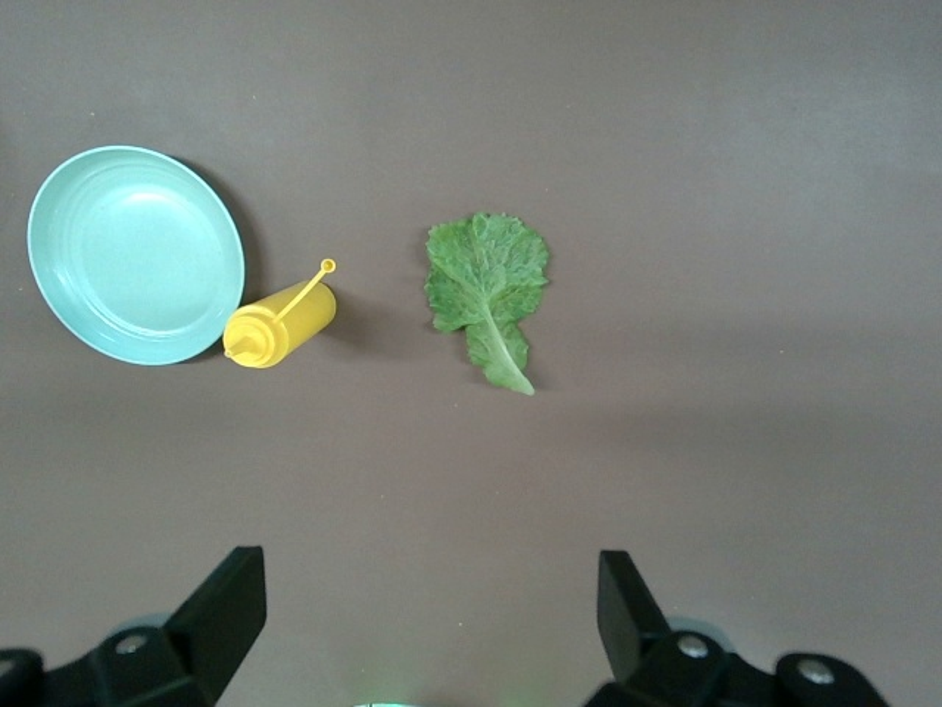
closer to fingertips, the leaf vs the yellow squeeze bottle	the yellow squeeze bottle
